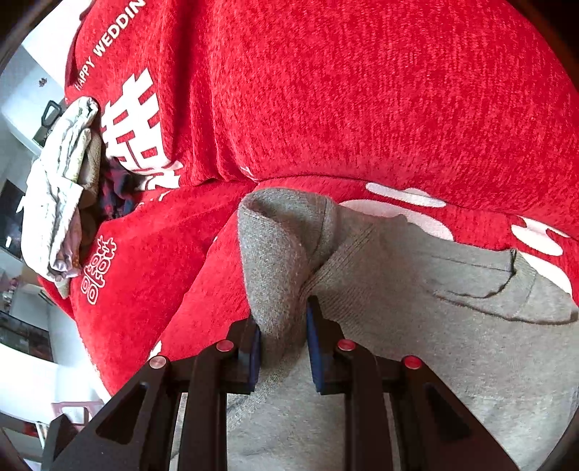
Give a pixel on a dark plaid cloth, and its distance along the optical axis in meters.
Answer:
(116, 192), 0.420 meters

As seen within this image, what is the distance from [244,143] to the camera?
257 millimetres

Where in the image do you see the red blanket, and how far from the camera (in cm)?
[362,91], 13.5 cm

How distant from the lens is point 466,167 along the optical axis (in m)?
0.14

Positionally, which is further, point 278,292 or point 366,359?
point 278,292

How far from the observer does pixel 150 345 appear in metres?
0.27

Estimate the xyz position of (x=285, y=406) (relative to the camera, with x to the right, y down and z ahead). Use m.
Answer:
(0.001, 0.091, 0.104)

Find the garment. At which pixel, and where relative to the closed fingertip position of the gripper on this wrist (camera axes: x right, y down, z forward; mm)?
(416,290), offset (103, -2, 22)

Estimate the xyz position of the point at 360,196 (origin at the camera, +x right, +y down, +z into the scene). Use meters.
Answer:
(0.090, -0.060, 0.249)

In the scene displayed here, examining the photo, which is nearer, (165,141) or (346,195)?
(346,195)

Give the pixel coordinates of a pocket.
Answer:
(499, 290)

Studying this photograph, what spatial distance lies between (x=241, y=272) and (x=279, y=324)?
157mm

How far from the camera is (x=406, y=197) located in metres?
0.22

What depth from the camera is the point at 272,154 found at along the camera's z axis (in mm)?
253

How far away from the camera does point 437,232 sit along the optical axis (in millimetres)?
186

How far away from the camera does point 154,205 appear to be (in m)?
0.40

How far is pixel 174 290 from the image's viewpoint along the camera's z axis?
308mm

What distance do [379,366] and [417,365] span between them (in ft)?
0.05

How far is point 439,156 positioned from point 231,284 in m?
0.25

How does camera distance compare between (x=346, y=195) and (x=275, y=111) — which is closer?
(x=275, y=111)

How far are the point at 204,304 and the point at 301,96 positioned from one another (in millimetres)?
249
